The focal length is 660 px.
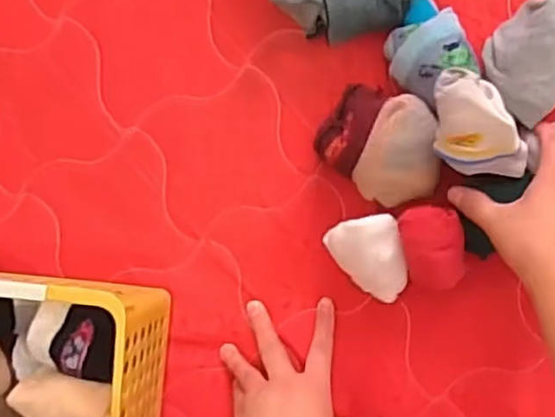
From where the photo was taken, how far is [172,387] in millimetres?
606

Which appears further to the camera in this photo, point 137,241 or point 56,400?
point 137,241

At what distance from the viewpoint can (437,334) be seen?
54.9cm

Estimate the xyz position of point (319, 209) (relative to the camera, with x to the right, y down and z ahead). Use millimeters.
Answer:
(38, 1, 567)

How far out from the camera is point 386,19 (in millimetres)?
509

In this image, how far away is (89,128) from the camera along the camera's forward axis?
59.7 cm

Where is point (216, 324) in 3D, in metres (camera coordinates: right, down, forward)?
(-0.050, 0.102, 0.604)

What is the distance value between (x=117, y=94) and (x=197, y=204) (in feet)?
0.370

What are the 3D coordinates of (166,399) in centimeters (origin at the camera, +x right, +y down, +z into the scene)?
(-9.2, 16.6, 60.5)

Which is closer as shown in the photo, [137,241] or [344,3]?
[344,3]

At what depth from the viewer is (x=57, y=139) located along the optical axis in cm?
60.4

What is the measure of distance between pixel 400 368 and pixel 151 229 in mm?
245

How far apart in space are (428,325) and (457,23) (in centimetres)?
25.1

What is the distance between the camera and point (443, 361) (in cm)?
54.7

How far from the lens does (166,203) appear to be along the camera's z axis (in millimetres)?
592

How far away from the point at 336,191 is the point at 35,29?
11.15 inches

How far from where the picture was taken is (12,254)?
2.037 feet

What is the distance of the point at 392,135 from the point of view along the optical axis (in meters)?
0.494

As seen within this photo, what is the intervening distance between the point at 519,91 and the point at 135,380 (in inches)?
14.32
